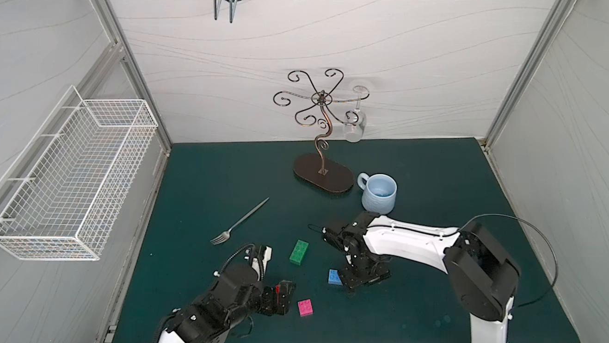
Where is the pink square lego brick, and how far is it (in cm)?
(305, 307), 84.9 cm
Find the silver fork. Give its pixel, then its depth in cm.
(222, 239), 97.5 cm
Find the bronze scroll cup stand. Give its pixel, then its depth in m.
(317, 172), 1.131 m
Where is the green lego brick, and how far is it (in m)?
(298, 256), 0.943 m
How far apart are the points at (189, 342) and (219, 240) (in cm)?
43.4
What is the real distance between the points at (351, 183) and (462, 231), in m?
0.581
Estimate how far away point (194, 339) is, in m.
0.552
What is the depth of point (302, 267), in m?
0.941
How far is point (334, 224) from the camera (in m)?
0.767
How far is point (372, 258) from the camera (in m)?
0.720
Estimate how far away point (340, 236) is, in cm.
74.5
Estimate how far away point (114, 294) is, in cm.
93.2
